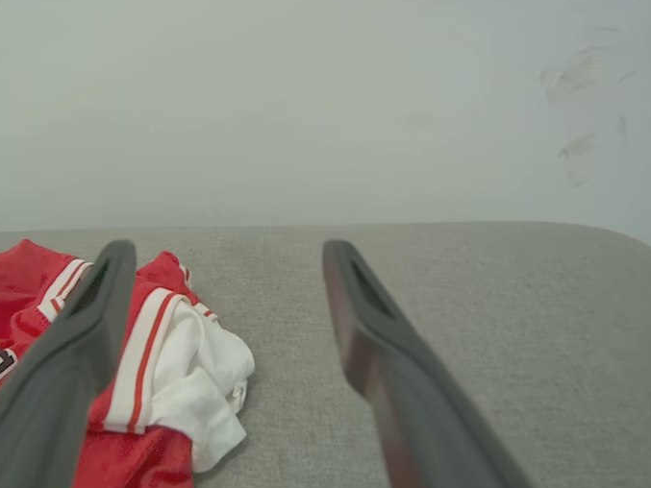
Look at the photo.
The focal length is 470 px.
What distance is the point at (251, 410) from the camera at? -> Estimated at 26.3 centimeters.
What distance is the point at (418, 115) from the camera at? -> Maybe 65.1 centimeters.
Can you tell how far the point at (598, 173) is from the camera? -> It's about 71.3 centimeters away.
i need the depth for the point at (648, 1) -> Looks like 61.6 centimeters.
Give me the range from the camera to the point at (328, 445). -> I'd say 25.1 centimeters.
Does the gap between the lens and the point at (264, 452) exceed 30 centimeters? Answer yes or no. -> No
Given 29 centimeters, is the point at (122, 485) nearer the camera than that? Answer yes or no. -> Yes
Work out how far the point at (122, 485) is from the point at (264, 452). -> Estimated: 7.9 centimeters.
